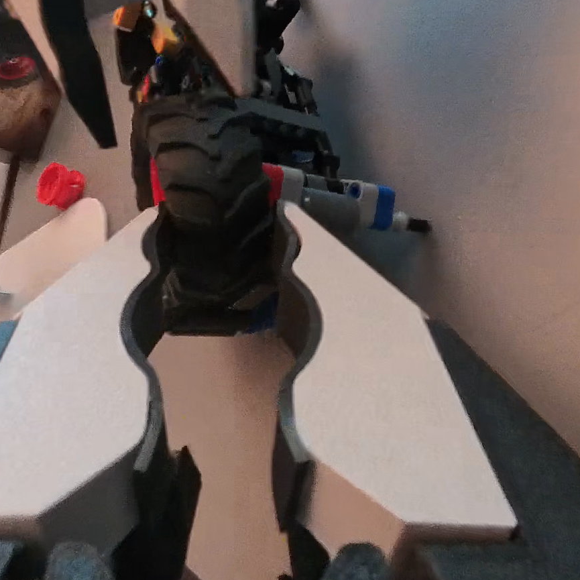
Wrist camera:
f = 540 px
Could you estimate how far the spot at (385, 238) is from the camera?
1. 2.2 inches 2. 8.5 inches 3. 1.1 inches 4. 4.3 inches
2
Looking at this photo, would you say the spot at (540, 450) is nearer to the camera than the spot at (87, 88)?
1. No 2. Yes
2
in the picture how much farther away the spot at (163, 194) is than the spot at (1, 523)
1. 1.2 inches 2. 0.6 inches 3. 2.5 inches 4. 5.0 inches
3
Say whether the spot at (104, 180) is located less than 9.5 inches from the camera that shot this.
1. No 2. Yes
1
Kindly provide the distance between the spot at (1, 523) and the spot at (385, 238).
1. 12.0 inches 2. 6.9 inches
2
